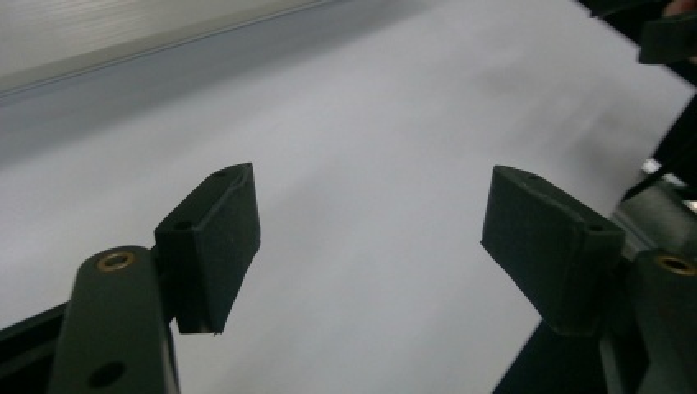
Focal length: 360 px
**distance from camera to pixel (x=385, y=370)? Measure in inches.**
about 7.2 inches

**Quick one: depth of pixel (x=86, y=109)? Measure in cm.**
about 20.8 centimeters

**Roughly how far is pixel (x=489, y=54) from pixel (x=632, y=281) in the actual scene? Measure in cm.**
about 34.0 centimeters

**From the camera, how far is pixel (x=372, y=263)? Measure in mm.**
about 212 millimeters

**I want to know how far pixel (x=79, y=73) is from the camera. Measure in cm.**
about 21.5 centimeters

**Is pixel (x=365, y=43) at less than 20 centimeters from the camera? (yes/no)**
no

